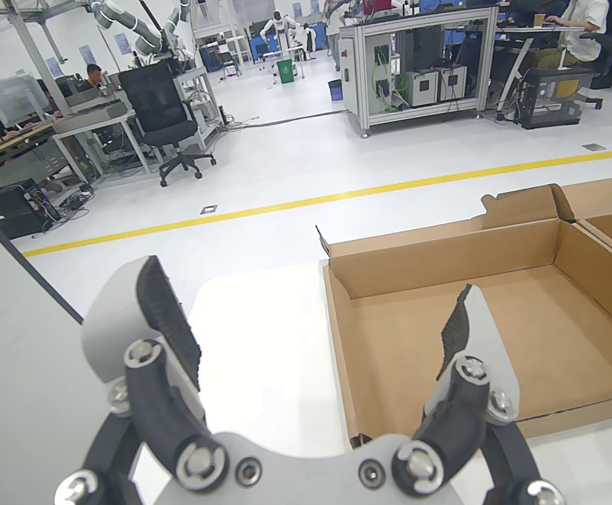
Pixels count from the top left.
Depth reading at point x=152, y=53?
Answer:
10.8 feet.
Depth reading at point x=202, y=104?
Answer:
12.7 feet.
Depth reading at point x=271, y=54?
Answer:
20.2 feet.
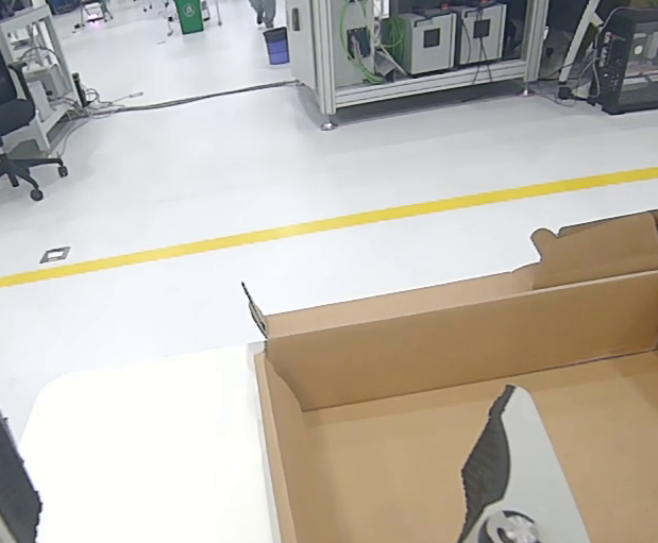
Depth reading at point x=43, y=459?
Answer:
1.2 feet.
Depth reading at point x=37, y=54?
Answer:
12.2 feet.
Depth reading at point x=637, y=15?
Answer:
9.6 feet.
